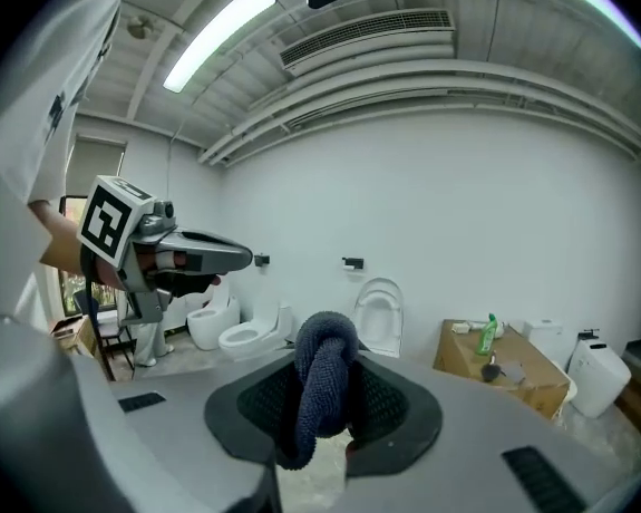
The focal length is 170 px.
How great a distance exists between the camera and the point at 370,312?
1167 mm

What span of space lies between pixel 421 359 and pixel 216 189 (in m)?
3.447

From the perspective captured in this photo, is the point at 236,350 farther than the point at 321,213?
No

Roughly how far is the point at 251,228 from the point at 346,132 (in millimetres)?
1571

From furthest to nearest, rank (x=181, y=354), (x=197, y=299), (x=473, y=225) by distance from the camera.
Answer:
(x=197, y=299), (x=181, y=354), (x=473, y=225)

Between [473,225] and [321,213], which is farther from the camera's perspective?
[321,213]

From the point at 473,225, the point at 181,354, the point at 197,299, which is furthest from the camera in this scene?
the point at 197,299

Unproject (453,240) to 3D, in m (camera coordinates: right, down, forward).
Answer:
(1.005, -0.134, 1.076)

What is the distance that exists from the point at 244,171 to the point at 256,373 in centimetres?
270.6

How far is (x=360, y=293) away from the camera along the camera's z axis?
1.173 m

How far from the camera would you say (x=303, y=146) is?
67.34 inches

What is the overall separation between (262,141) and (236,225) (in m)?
1.203

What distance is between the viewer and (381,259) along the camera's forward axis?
4.411ft

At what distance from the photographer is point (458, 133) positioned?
3.253 feet

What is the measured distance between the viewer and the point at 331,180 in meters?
1.554

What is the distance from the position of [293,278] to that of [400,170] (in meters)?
1.452

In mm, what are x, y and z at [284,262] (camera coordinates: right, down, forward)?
(-393, 66, 1831)

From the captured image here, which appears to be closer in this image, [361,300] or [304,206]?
[361,300]

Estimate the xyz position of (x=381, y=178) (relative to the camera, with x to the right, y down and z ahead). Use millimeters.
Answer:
(520, -670, 1332)

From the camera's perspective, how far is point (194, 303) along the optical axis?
209.6 centimetres

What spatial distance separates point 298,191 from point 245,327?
4.851 ft

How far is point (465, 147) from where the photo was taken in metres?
0.980

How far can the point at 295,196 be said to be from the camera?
1.755 metres
